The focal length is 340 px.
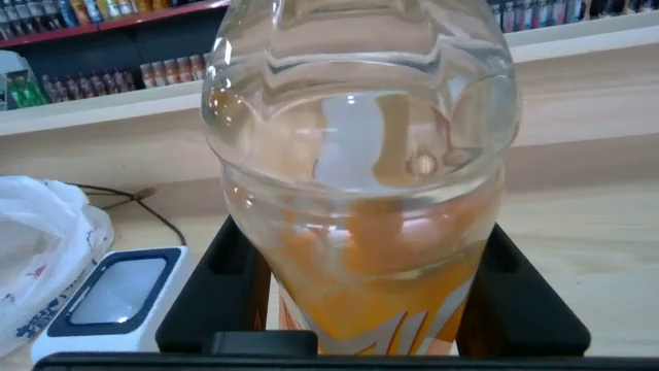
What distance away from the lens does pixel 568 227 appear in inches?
14.93

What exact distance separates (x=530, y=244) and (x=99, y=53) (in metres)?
2.449

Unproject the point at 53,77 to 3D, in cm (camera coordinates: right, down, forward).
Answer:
(-153.1, -59.9, 187.7)

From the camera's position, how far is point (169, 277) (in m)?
0.302

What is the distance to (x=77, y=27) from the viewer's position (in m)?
1.758

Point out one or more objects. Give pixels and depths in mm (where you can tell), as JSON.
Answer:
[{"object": "barcode scanner", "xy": [107, 294], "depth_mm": 301}, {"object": "orange-drink bottle", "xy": [360, 175]}]

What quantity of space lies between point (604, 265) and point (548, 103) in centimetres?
27.7

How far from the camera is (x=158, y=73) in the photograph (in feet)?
6.316

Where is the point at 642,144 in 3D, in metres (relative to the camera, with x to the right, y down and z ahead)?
(0.466, -0.060, 0.501)

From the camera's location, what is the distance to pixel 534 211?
41.0cm

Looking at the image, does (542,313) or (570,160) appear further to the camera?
(570,160)

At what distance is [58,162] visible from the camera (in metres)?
0.671

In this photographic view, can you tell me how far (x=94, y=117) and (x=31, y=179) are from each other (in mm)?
119

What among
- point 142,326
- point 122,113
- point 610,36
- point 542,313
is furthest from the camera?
point 122,113

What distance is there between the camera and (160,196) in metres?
0.612

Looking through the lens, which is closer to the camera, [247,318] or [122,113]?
[247,318]

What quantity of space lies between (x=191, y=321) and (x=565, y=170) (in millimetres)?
550

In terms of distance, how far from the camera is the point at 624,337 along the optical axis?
0.265 metres
